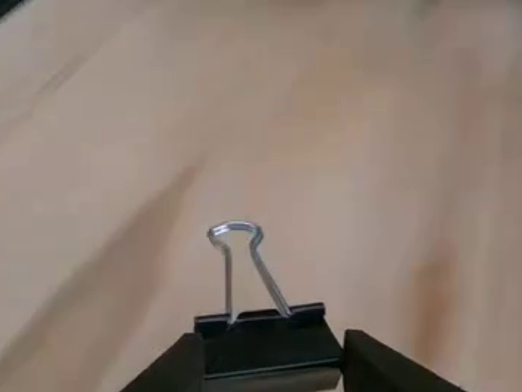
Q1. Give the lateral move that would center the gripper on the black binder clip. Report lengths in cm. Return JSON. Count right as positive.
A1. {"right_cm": -0.1}

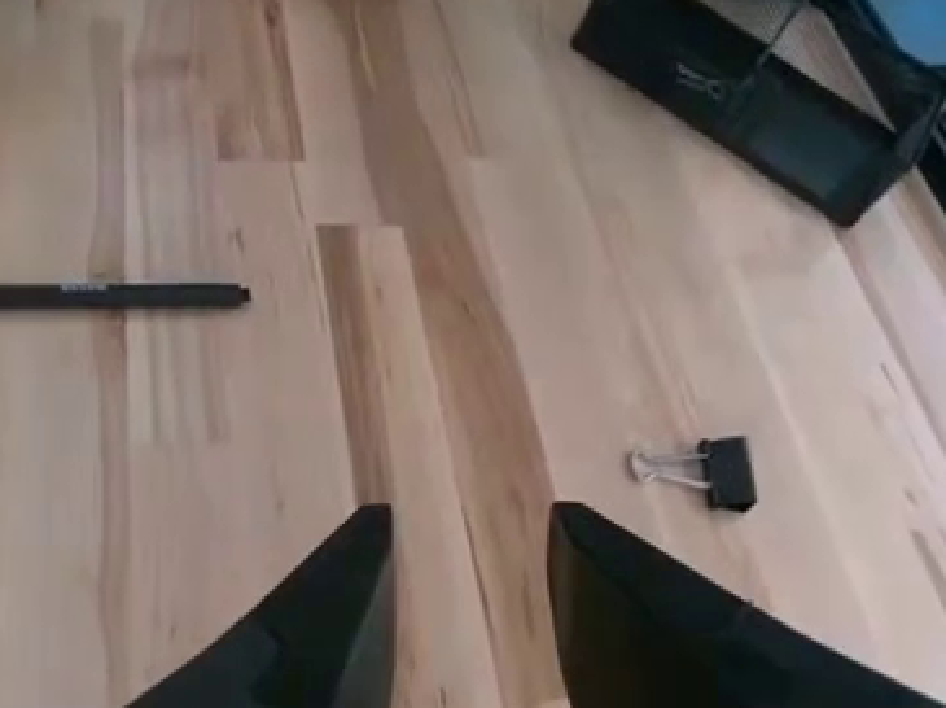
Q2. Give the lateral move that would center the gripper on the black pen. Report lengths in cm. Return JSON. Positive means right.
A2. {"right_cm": -15.3}

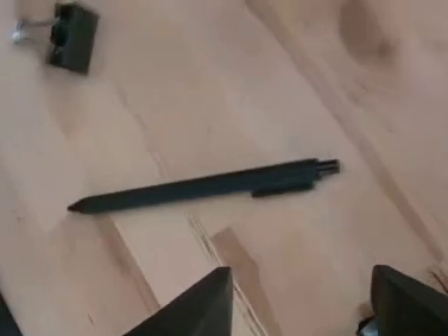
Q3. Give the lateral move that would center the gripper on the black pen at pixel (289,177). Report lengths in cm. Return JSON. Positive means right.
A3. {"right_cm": -0.2}

